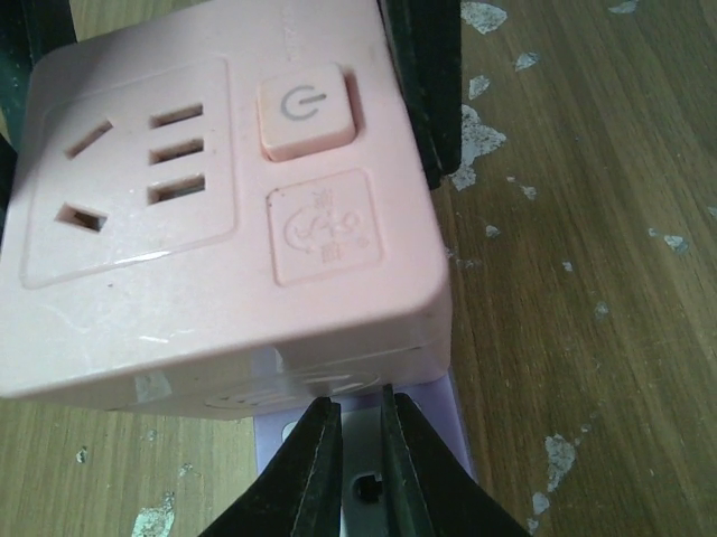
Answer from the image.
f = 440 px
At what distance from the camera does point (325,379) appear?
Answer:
Its depth is about 7.5 centimeters.
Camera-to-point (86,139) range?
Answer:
Maybe 6.5 centimeters.
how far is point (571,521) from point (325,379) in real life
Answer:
Somewhere around 8.1 centimeters.
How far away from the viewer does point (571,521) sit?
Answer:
10.8 centimeters from the camera.
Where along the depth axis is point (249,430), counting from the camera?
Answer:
Point (249,430) sits about 13.8 centimeters away.
